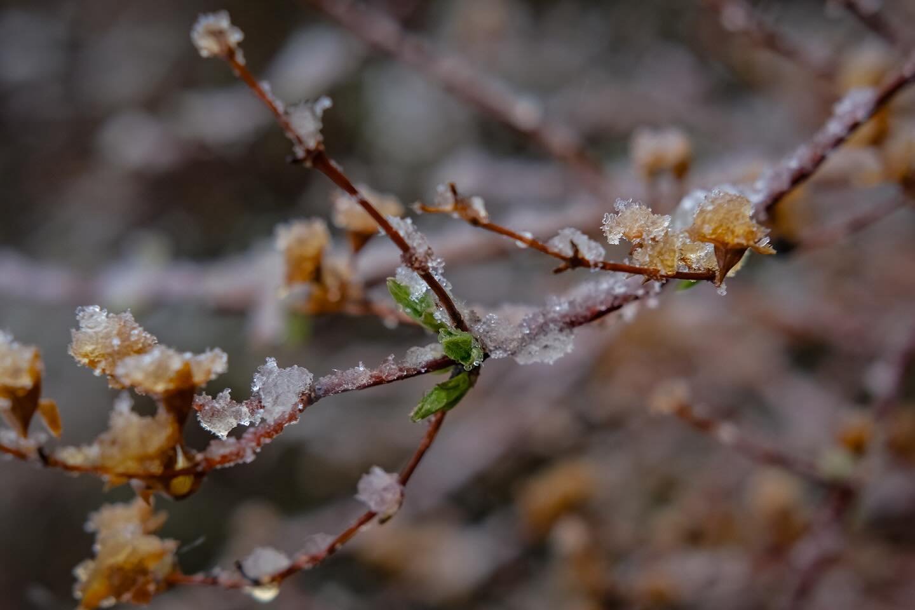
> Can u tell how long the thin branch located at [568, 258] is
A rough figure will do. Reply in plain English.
Judging from the image, the thin branch located at [568, 258] is about 2 centimeters long.
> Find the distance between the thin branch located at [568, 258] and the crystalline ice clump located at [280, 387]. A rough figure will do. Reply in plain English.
The direct distance between the thin branch located at [568, 258] and the crystalline ice clump located at [280, 387] works out to 2 centimeters.
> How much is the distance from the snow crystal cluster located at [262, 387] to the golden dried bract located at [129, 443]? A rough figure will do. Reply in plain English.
Going straight from the snow crystal cluster located at [262, 387] to the golden dried bract located at [129, 443] covers 1 centimeter.
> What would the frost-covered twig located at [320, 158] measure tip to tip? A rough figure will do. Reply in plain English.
From one end to the other, the frost-covered twig located at [320, 158] is roughly 3 centimeters.
